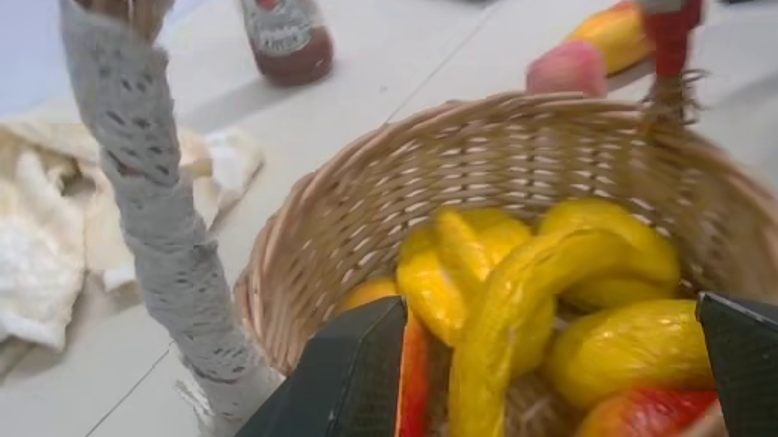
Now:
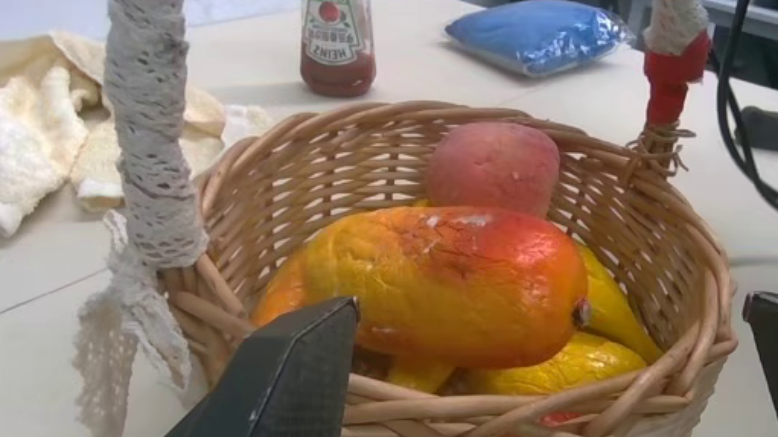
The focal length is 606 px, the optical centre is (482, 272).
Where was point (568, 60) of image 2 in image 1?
out of view
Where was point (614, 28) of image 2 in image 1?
out of view
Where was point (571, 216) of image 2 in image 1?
[590, 175]
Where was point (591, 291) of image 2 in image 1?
[641, 264]
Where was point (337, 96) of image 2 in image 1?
[304, 83]
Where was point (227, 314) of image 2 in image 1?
out of view
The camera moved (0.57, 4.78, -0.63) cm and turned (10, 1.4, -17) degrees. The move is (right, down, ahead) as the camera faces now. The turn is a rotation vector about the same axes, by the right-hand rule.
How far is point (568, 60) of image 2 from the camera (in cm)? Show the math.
Same point in image 1: out of view, so can't triangulate
Depth ~ 64.2 cm
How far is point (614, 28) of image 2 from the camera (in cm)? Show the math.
Same point in image 1: out of view, so can't triangulate
Depth ~ 69.0 cm
